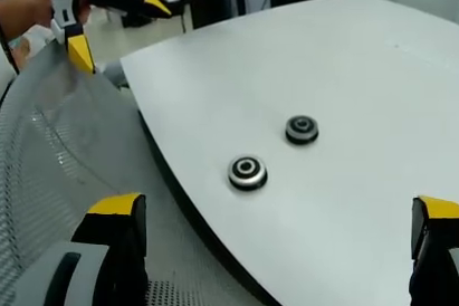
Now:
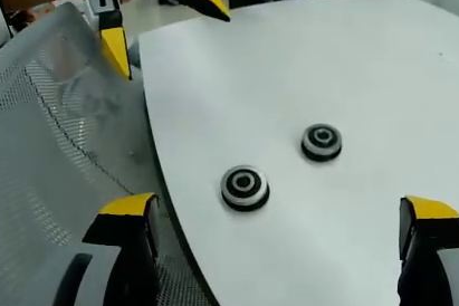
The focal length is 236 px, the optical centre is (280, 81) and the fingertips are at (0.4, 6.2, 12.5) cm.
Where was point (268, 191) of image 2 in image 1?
[266, 172]
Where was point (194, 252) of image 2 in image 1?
[215, 230]
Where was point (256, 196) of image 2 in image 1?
[257, 177]
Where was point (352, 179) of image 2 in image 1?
[332, 158]
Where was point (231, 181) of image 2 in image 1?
[236, 167]
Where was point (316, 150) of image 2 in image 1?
[298, 135]
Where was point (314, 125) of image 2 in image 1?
[294, 117]
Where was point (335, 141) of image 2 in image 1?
[312, 127]
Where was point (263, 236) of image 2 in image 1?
[269, 212]
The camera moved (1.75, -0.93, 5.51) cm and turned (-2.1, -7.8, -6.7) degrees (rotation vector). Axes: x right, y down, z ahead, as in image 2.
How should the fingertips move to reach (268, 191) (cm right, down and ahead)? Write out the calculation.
Match in image 1: (266, 172)
Lens distortion: too large to triangulate
Depth ≈ 20.1 cm
Right of the camera ≈ -1.1 cm
Down from the camera ≈ 10.1 cm
Offset = (right, down, depth) - fingertips = (-1.1, 10.1, 20.1) - (0.4, 6.2, 12.5) = (-1.5, 3.9, 7.6) cm
If I closed now, would that point be between the fingertips? no
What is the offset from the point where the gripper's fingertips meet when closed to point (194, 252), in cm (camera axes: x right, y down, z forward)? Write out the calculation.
Match in image 1: (215, 230)
Lens distortion: too large to triangulate
Depth ≈ 14.9 cm
Right of the camera ≈ -7.1 cm
Down from the camera ≈ 14.2 cm
Offset = (right, down, depth) - fingertips = (-7.1, 14.2, 14.9) - (0.4, 6.2, 12.5) = (-7.5, 8.0, 2.4) cm
If I closed now, would that point be between the fingertips? no
